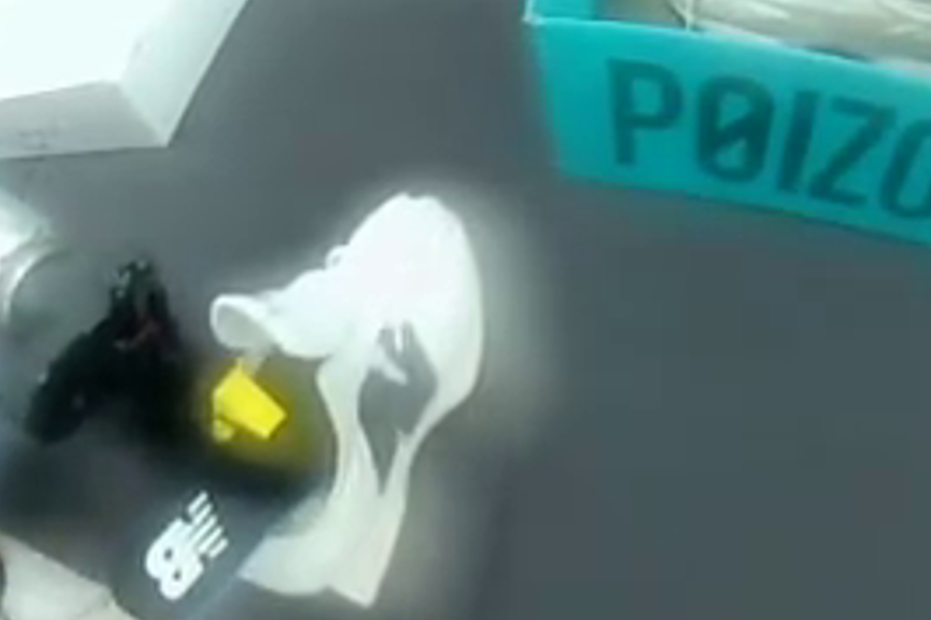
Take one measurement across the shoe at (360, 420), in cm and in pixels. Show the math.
Real span ≈ 20.9 cm
Edges: (339, 250), (381, 580)
Span in the image = √((381 − 339)² + (580 − 250)²) = 333 px
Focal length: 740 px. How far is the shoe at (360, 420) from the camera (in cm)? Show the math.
Distance from the camera = focal length × real span ÷ span in the image = 740 × 20.9 ÷ 333 = 46.4 cm
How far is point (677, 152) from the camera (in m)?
0.460
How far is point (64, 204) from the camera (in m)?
0.704
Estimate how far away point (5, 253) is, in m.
0.420
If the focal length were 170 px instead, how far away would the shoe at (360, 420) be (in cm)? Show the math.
Distance from the camera = focal length × real span ÷ span in the image = 170 × 20.9 ÷ 333 = 10.7 cm
